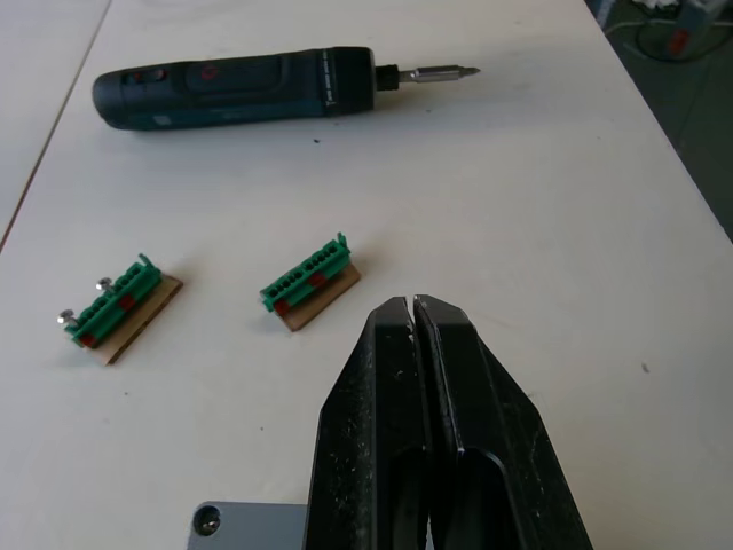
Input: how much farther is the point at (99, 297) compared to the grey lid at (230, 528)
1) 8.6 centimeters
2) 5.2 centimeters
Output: 1)
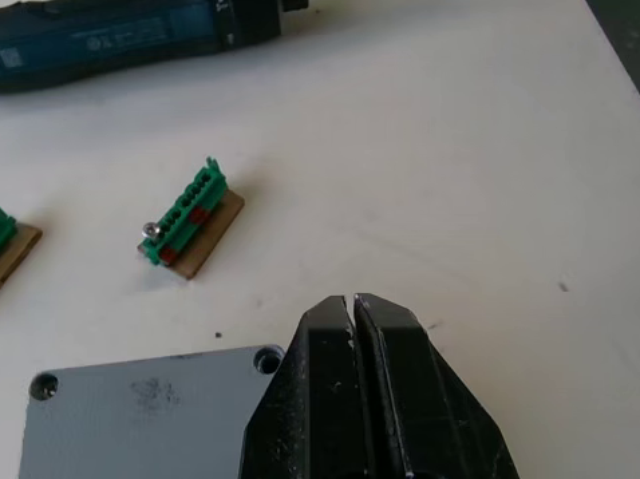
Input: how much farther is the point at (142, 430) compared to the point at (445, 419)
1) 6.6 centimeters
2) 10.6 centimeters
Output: 1)
